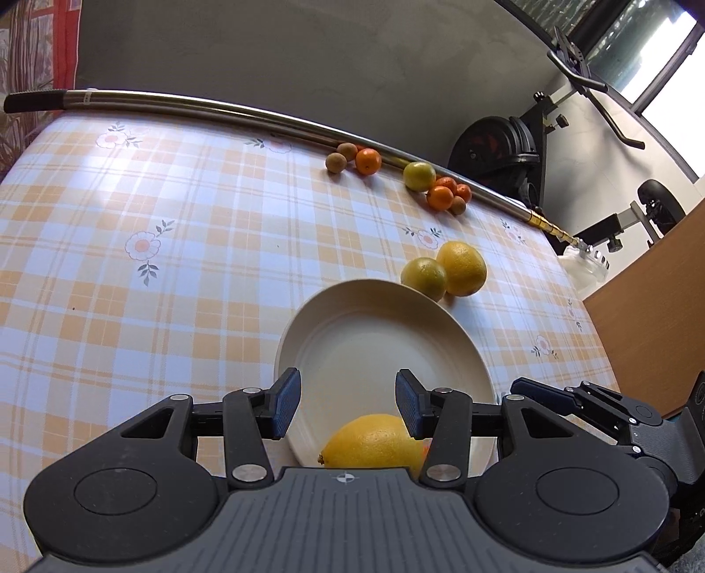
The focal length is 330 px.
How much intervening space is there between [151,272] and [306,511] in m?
0.24

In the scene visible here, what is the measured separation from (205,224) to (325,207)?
13.6 cm

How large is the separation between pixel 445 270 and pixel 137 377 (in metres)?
0.30

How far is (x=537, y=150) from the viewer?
1010 mm

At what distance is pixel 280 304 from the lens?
0.26 m

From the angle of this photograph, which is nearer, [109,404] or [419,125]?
[109,404]

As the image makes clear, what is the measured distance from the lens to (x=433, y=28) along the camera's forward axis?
98.5 cm

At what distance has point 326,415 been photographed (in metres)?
0.23

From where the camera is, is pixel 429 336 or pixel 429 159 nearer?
pixel 429 336

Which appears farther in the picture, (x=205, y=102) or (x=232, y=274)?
(x=205, y=102)

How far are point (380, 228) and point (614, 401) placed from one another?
0.30m

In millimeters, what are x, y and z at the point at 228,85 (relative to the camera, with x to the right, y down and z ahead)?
(-499, -890, 1110)

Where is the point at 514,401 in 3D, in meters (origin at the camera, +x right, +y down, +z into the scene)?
(0.052, 0.032, 0.090)

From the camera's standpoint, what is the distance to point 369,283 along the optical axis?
0.28m

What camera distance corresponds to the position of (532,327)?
403 millimetres

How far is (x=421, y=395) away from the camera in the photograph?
11.0 centimetres

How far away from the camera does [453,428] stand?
78mm

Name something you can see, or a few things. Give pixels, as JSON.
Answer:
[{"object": "yellow lemon", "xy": [375, 443]}]
